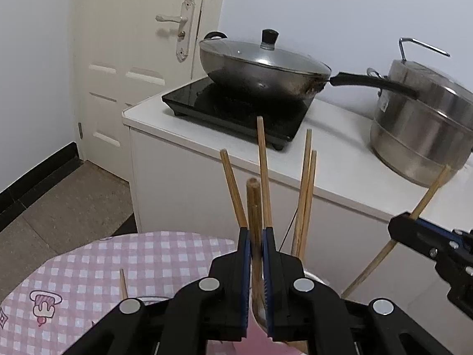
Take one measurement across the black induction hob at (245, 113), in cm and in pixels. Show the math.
Real size ~ 28.2 cm
Endpoints: (162, 97), (300, 125)
Size in the image = sqrt((300 - 162)**2 + (125 - 97)**2) = 141 px
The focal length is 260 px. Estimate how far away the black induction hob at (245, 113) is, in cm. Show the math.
Distance from the camera = focal length * real size / size in the image = 260 * 28.2 / 141 = 52.0 cm
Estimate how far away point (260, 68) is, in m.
0.45
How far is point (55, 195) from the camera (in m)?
1.16
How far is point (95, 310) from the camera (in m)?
0.23
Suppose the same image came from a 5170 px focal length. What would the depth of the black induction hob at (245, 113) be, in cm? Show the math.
Distance from the camera = focal length * real size / size in the image = 5170 * 28.2 / 141 = 1034.0 cm
